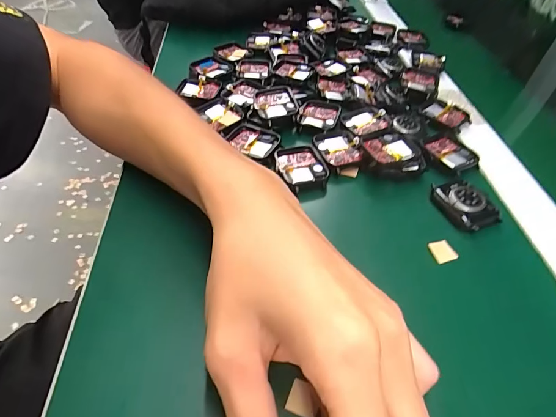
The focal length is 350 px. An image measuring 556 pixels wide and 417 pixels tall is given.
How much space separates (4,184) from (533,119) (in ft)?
5.248

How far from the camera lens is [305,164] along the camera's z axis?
0.280m

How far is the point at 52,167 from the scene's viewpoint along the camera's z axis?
1320 millimetres

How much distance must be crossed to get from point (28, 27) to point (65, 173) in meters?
1.206

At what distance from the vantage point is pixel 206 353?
0.144 meters

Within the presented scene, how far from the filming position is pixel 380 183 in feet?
0.916

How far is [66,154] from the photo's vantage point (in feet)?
4.551

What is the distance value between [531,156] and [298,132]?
817 millimetres

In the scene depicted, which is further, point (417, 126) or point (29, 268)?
point (29, 268)

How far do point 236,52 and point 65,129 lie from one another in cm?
134.5

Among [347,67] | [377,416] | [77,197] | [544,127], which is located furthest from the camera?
[77,197]

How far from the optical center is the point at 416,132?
1.024 feet

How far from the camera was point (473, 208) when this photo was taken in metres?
0.252

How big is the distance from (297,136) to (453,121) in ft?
0.503

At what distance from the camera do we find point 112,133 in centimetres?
25.8

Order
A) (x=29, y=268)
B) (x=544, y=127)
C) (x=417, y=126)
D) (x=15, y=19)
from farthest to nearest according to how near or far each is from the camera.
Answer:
1. (x=29, y=268)
2. (x=544, y=127)
3. (x=417, y=126)
4. (x=15, y=19)

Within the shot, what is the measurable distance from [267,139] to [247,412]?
0.215 metres

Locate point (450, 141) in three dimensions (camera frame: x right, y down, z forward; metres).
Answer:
(0.152, -0.059, 0.307)

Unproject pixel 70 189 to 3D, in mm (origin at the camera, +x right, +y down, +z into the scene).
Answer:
(-755, -70, 1266)

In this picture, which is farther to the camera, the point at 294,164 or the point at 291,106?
the point at 291,106

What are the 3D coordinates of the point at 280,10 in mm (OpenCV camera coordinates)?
(4, -263, 461)

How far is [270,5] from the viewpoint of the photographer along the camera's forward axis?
450 millimetres

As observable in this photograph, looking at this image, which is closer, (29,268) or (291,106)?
(291,106)
